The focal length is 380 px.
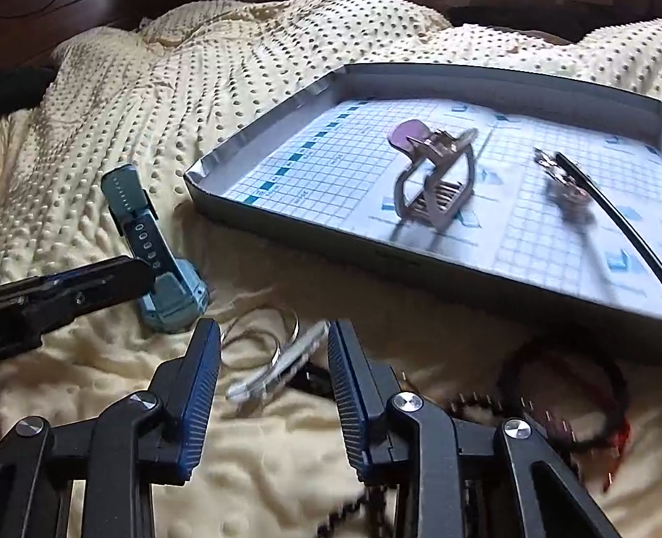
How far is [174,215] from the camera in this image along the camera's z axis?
26.1 cm

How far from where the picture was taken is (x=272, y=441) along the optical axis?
0.456ft

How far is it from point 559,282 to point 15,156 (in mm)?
773

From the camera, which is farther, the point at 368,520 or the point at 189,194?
the point at 189,194

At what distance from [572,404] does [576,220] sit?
0.119 meters

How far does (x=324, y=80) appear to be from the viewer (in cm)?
36.5

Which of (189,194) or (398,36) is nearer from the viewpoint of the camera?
(189,194)

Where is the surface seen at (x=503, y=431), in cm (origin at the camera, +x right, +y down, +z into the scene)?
(4.0, 3.7, 7.4)

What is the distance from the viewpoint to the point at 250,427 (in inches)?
5.70

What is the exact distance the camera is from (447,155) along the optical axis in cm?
19.8

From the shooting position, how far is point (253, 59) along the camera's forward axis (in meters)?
0.455

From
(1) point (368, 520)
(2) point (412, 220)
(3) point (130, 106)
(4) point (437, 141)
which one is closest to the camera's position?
(1) point (368, 520)

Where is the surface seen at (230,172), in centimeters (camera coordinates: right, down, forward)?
(-8.1, -7.9, 29.7)

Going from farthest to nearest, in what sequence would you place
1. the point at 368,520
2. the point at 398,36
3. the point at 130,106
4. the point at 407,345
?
the point at 398,36 > the point at 130,106 > the point at 407,345 > the point at 368,520

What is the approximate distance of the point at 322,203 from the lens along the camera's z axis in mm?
254

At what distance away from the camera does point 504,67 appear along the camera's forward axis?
340mm

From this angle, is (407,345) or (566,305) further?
(407,345)

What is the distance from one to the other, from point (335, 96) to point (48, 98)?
598mm

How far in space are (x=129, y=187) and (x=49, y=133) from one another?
1.624 ft

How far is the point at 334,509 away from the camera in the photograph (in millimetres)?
112

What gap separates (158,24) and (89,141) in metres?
0.720

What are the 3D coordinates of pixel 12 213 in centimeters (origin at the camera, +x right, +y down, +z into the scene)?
(-33.5, -5.2, 29.5)

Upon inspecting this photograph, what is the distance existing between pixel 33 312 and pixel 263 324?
0.369 feet
